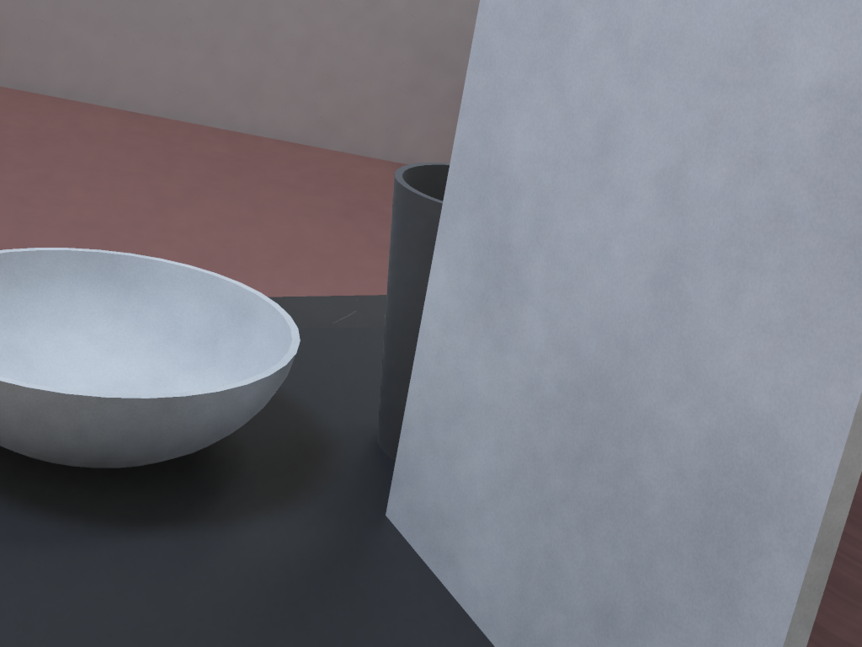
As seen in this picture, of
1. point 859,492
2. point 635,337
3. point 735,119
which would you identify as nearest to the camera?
point 735,119

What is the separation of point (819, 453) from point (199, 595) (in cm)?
20.6

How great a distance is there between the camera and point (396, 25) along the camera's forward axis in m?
3.768

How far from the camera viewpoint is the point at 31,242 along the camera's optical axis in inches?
106.51

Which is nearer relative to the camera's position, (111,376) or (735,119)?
(735,119)

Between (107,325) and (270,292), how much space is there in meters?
2.126

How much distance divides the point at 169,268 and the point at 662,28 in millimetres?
280

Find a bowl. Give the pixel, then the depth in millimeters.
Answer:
(130, 350), 552 millimeters

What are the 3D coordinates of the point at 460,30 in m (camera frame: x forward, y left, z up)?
(3.758, -0.084, 0.819)

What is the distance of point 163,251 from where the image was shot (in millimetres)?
2794

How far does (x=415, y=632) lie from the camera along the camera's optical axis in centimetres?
41.7

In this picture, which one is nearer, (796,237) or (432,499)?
(796,237)

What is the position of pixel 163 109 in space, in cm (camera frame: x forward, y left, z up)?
(390.4, 77.8, 62.1)

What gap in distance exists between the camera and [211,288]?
0.554 metres

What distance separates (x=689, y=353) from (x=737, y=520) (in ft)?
0.141

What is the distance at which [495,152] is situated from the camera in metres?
0.414

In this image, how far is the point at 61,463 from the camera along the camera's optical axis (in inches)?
18.28

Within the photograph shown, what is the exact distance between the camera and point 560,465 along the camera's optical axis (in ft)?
1.259
